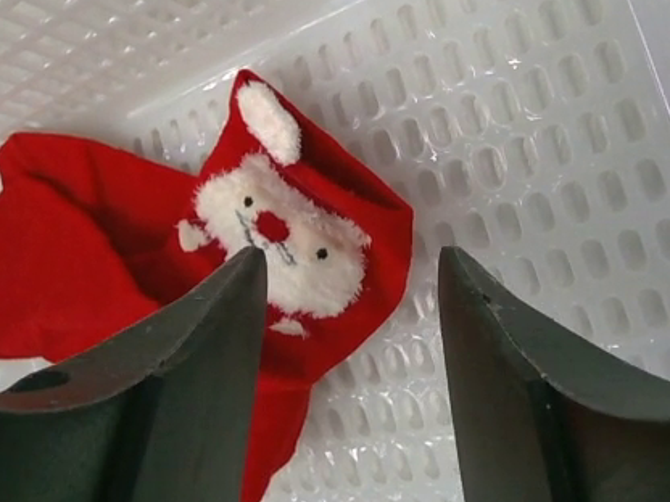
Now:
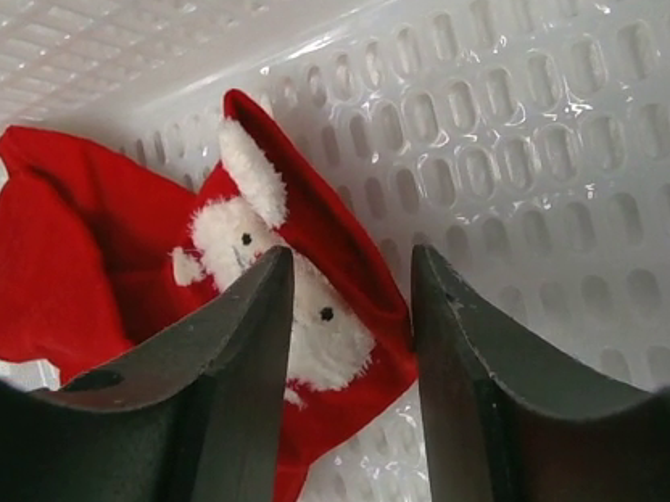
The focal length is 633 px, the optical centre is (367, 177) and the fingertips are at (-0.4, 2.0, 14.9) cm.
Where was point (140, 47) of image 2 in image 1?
[136, 55]
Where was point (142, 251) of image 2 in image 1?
[144, 234]
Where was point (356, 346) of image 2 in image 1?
[349, 277]
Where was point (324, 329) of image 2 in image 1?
[320, 266]
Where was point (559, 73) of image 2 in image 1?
[497, 41]
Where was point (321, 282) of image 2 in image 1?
[317, 229]
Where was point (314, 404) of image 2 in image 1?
[316, 330]
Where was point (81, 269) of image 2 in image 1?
[88, 252]
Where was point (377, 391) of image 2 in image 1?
[370, 314]
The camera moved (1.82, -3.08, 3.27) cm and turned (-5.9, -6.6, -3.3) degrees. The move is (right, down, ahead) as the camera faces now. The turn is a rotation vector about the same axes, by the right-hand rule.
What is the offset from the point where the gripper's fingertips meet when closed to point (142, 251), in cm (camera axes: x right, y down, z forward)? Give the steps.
Same point in image 1: (144, 234)
Lens distortion: small
Corrected for the turn = (144, 234) rotated by (5.9, 6.6, 3.3) degrees = (223, 157)
Shift in y = 157 - 251 = -94 px
Pixels from centre = 157 - 177 = -20 px
Depth = (focal length * move down - pixels from centre * move ahead) / shift = (633 * (-3.08) - (-20) * 3.27) / (-94) = (-1949.64 - (-65.4)) / (-94) = -1884.24 / (-94) = 20.0 cm
Right of the camera = (x - centre x) * depth / focal length = (142 - 367) * 20.0 / 633 = -7.1 cm
Down from the camera = (y - centre y) * depth / focal length = (251 - 177) * 20.0 / 633 = 2.3 cm
From the fingertips = (right, down, depth) - fingertips = (-7.1, 2.3, 20.0) - (-0.4, 2.0, 14.9) = (-6.7, 0.3, 5.1) cm
Between the fingers? no
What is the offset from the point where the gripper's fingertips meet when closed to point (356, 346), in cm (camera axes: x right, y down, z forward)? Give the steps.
Same point in image 1: (349, 277)
Lens distortion: small
Corrected for the turn = (349, 277) rotated by (5.9, 6.6, 3.3) degrees = (418, 212)
Shift in y = 212 - 346 = -134 px
Pixels from centre = 212 - 177 = 35 px
Depth = (focal length * move down - pixels from centre * move ahead) / shift = (633 * (-3.08) - 35 * 3.27) / (-134) = (-1949.64 - 114.45) / (-134) = -2064.09 / (-134) = 15.4 cm
Right of the camera = (x - centre x) * depth / focal length = (356 - 367) * 15.4 / 633 = -0.3 cm
Down from the camera = (y - centre y) * depth / focal length = (346 - 177) * 15.4 / 633 = 4.1 cm
From the fingertips = (right, down, depth) - fingertips = (-0.3, 4.1, 15.4) - (-0.4, 2.0, 14.9) = (0.1, 2.1, 0.5) cm
Between the fingers? maybe
